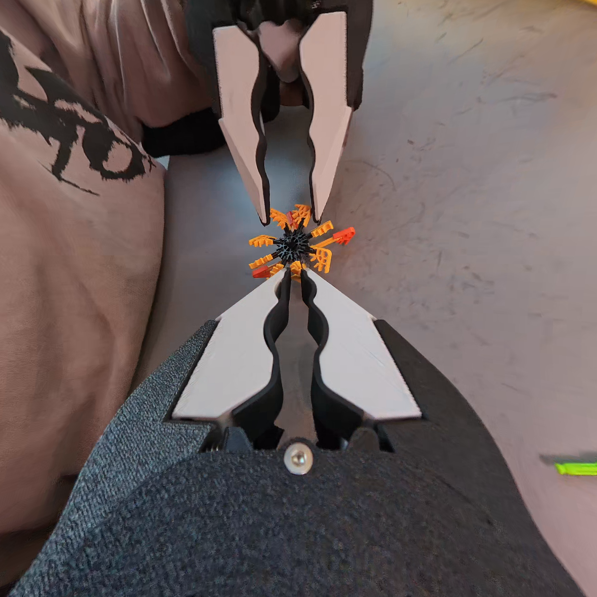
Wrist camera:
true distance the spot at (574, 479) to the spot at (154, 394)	0.17 m
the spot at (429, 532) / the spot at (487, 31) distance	0.30 m
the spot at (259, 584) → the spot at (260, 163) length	0.18 m
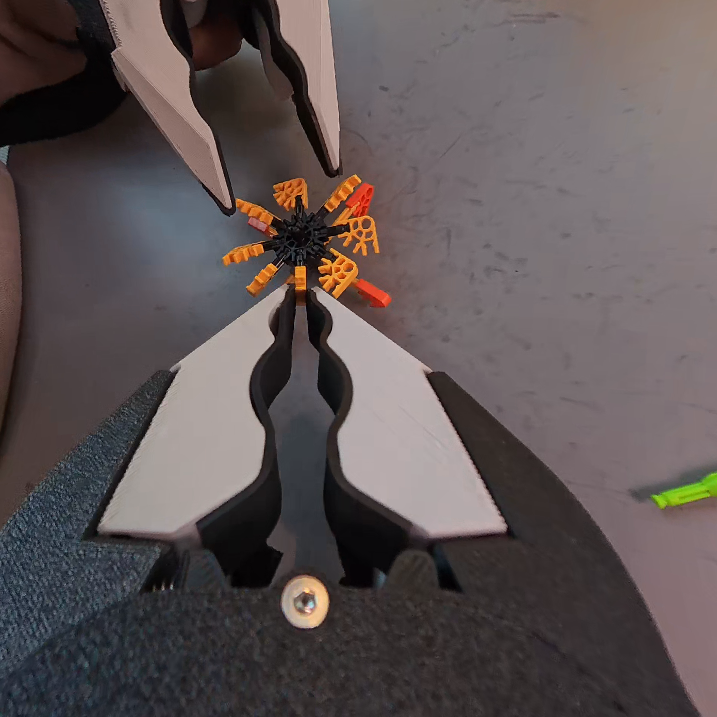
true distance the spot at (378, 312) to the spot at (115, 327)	0.14 m
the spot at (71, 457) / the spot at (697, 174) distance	0.21 m
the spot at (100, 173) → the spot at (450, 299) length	0.23 m
